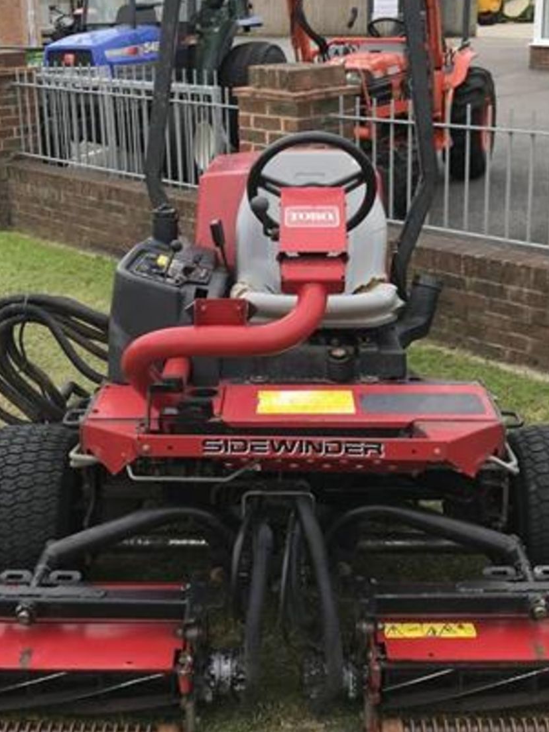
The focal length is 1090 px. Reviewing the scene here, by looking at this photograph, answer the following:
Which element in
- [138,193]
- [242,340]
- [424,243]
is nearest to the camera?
[242,340]

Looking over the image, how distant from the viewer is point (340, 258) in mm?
2828

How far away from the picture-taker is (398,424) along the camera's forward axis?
2.75 meters

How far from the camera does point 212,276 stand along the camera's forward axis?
3246 mm

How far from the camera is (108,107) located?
7439mm

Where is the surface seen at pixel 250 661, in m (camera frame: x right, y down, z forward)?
(-0.06, 0.71, 2.68)

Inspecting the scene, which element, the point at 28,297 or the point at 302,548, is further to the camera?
the point at 28,297

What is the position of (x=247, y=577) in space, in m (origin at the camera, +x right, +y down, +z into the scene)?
(-0.07, 0.54, 2.85)

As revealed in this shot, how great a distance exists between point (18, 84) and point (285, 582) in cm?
620

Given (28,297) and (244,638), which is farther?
(28,297)

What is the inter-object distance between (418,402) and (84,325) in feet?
5.35

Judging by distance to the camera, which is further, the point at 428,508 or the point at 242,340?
the point at 428,508

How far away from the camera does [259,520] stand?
282 centimetres

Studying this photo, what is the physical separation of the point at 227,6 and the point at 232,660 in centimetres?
836

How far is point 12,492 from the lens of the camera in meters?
3.13

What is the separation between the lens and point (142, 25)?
33.8ft

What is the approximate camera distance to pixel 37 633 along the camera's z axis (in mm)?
2765

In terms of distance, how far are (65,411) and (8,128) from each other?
4.94 m

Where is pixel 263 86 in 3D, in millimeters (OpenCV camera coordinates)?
(-58, -1486, 5735)

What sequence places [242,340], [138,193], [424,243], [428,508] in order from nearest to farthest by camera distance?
[242,340] < [428,508] < [424,243] < [138,193]

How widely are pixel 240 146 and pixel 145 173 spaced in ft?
8.29

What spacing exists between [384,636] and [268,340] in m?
0.78

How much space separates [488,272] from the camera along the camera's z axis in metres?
5.25
